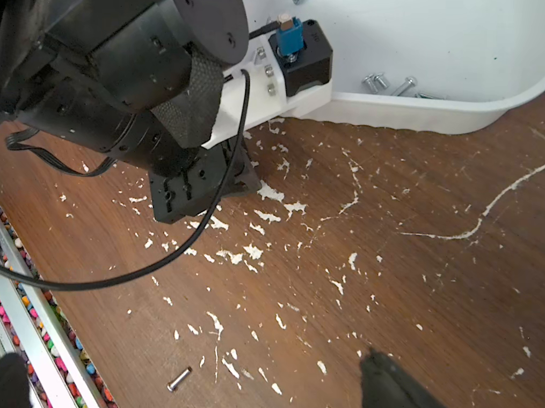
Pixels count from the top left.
What is the depth value of the point at (49, 88)? Tell me briefly. 0.132 metres from the camera.
how far away is the point at (414, 361) from the camera in this shot
Tell me briefly. About 0.292 metres.
What's the depth of the point at (397, 49) in this frame? Tell me briefly. It's roughly 0.345 metres from the lens.
What's the camera's distance to the point at (290, 232)? Tell me briefly. Around 0.323 metres.
Compute the norm of the vector from the point at (255, 292) to the point at (290, 232). Tell me briefly. Around 0.055 metres.
distance from camera to the point at (428, 341)? Tell me briefly. Depth: 0.294 metres.
How far back from the lens is the point at (228, 210)? Tell me briefly. It's 0.334 metres away.
In this image, is the point at (255, 292) over 0.1 metres away from the camera? Write 1 for yes and 0 for no. 1
